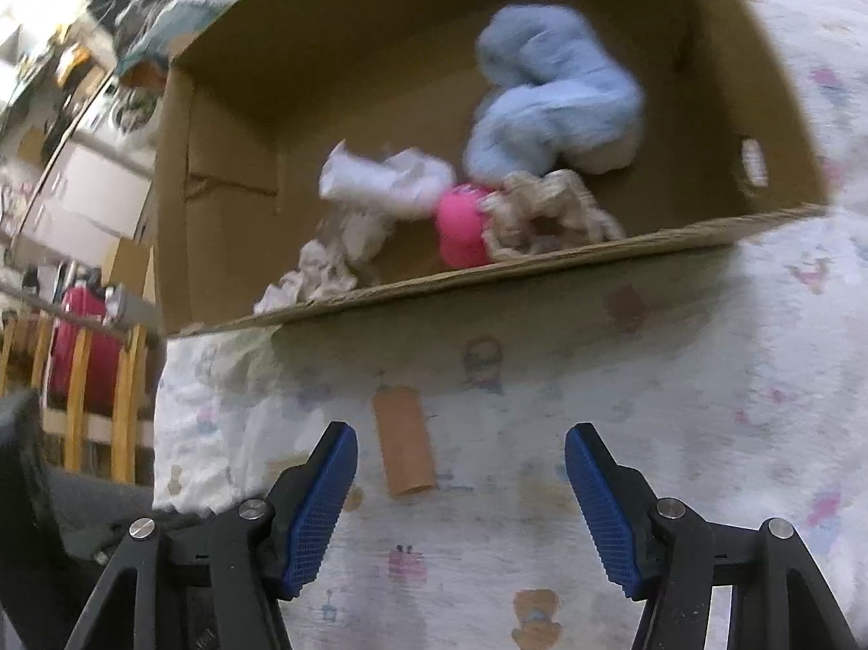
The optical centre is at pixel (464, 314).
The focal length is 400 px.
1. camera frame is x forward, y right, z up. where is the bright pink ball, in inches?
(6.5, 0.0, 1.8)
2. Compute the position of the tan roll relative to the camera in inches. Axis convention: x forward, y right, z up.
(7.5, -1.2, -1.5)
